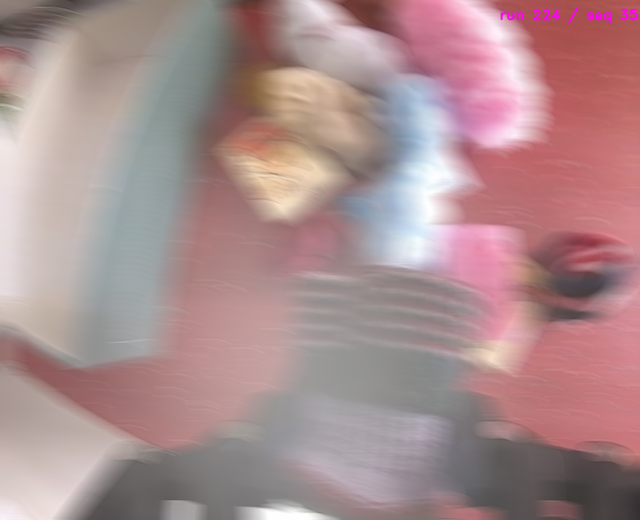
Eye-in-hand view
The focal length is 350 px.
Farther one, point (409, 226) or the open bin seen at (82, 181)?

I'd go with the open bin seen at (82, 181).

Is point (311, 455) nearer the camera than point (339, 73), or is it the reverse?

point (311, 455)

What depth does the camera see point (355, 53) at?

Roughly 0.193 meters from the viewpoint.

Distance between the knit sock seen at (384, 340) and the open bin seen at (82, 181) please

My estimate is 0.325 meters.

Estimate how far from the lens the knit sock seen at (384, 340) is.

The depth is 0.078 meters.

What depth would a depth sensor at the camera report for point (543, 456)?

0.057 meters, roughly.

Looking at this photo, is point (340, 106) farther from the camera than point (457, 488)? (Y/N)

Y.

